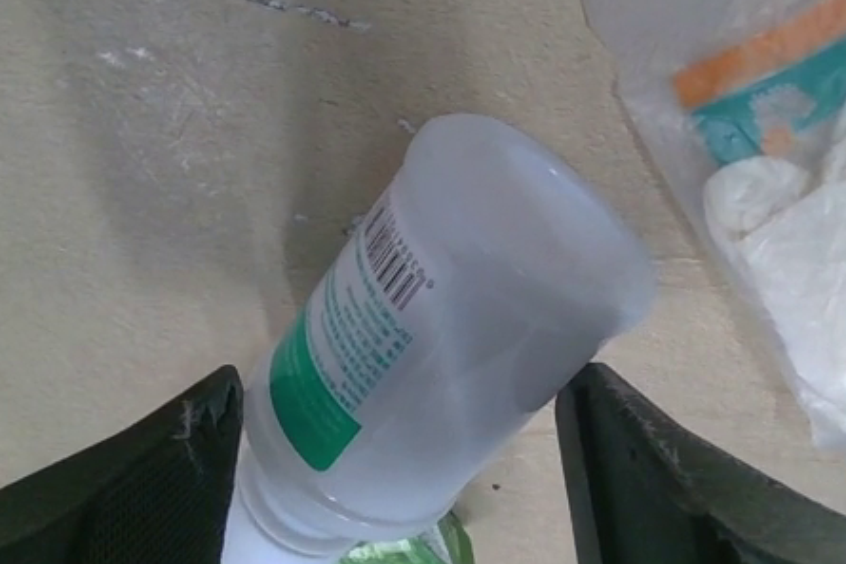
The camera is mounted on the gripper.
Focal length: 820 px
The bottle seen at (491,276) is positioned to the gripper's right.
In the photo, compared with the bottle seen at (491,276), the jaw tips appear lower.
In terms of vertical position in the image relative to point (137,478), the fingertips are further up.
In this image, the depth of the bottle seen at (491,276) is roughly 12 cm.
